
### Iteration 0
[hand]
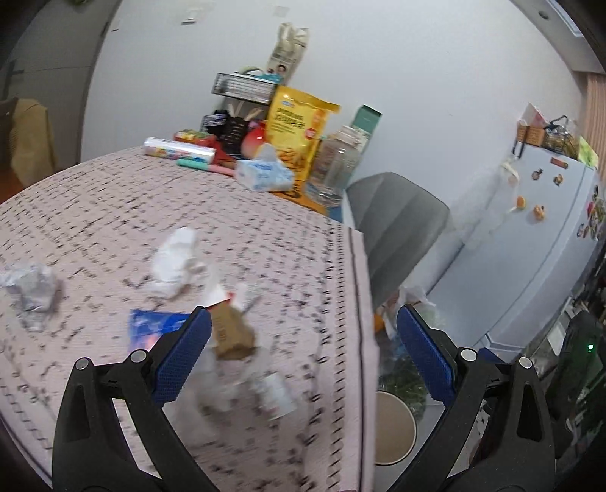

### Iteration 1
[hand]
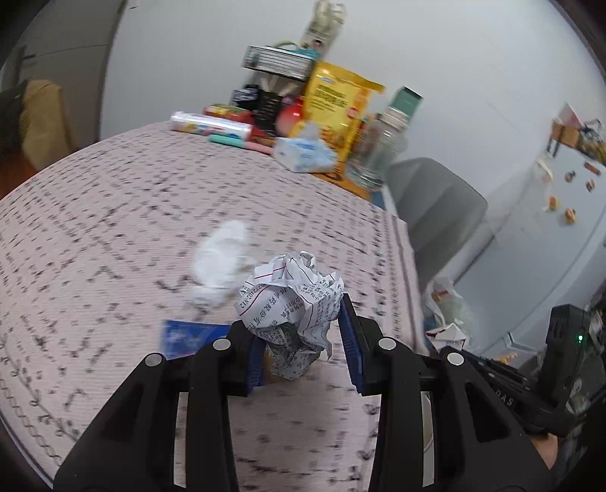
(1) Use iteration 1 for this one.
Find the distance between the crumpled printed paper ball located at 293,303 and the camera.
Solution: 3.6 in
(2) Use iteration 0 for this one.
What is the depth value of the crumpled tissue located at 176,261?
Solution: 8.3 in
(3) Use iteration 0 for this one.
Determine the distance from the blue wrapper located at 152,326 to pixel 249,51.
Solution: 44.5 in
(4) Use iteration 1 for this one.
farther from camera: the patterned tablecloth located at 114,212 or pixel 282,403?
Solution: the patterned tablecloth located at 114,212
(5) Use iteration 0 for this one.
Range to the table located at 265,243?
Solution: 15.0 in
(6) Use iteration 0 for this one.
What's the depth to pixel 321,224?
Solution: 20.7 in
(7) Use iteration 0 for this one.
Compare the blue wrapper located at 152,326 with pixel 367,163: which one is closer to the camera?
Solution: the blue wrapper located at 152,326
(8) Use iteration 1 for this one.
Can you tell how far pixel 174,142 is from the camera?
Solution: 16.4 in
